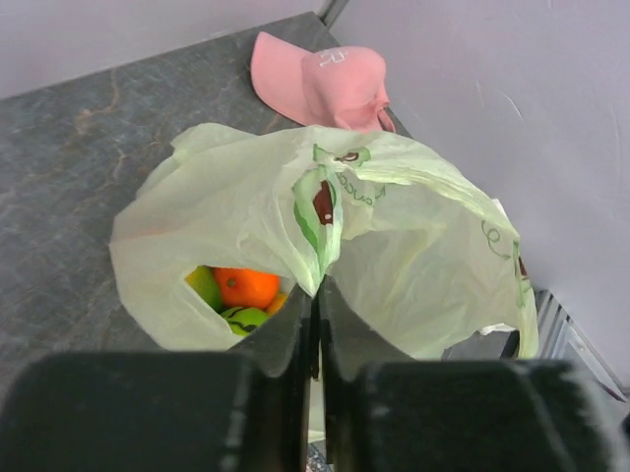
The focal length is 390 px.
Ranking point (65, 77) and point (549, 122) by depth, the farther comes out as point (549, 122).
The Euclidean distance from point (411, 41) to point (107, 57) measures 51 cm.
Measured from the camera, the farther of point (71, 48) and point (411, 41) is point (411, 41).
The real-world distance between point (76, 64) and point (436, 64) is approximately 57 cm.
